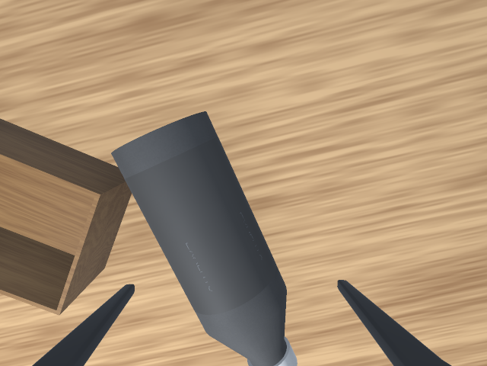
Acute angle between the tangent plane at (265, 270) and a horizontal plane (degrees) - 57°
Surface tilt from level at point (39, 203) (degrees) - 0°
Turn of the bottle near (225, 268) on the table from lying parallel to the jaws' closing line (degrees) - 66°
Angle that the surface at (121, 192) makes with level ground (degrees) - 90°
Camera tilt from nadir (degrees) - 12°
